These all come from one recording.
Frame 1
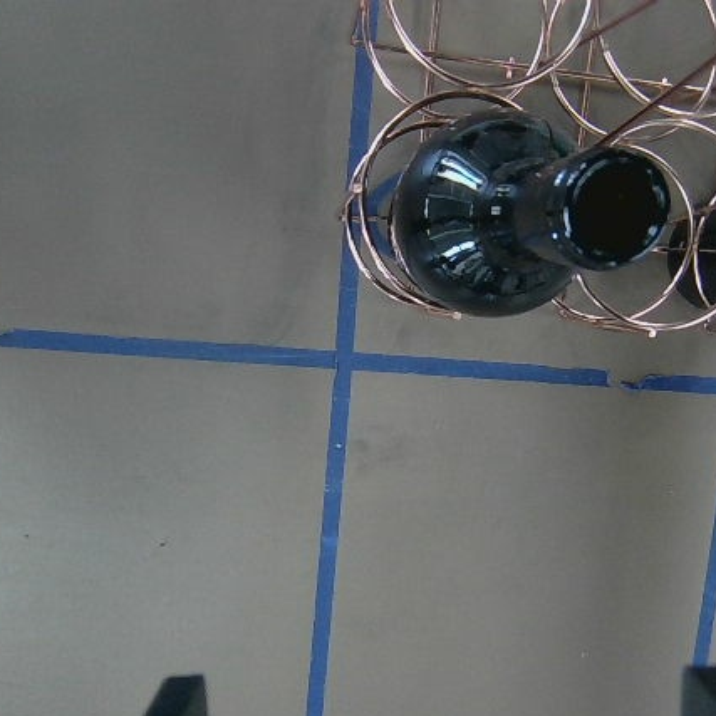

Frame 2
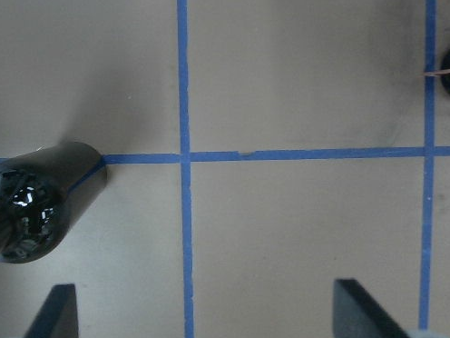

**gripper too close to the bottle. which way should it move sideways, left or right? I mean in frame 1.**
Left.

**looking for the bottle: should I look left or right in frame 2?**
Left.

